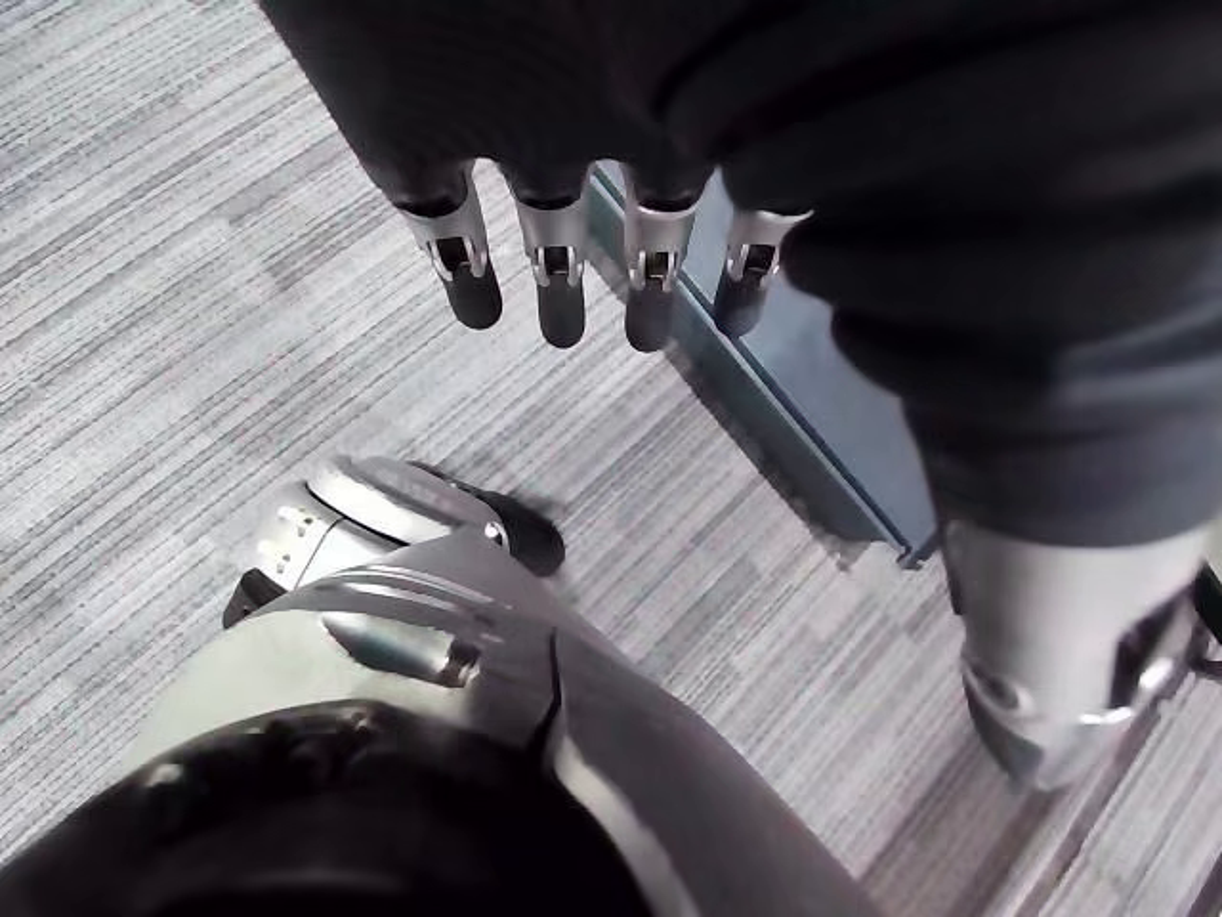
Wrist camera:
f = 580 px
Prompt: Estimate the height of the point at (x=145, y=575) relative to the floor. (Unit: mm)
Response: Around 0 millimetres.

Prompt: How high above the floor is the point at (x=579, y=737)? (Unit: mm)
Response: Around 496 millimetres.

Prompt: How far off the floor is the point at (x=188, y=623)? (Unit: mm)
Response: Around 0 millimetres.

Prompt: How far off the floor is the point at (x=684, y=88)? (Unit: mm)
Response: Around 569 millimetres.

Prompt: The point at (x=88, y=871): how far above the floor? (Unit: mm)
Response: Around 520 millimetres.

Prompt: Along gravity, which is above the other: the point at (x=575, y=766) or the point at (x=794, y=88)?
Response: The point at (x=794, y=88).

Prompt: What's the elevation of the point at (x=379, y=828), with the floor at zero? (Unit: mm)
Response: Around 513 millimetres.

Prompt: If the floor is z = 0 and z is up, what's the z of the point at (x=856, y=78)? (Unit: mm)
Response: Around 581 millimetres.

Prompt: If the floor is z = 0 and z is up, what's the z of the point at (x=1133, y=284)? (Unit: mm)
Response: Around 584 millimetres.

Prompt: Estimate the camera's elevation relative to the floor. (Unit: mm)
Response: Around 624 millimetres.

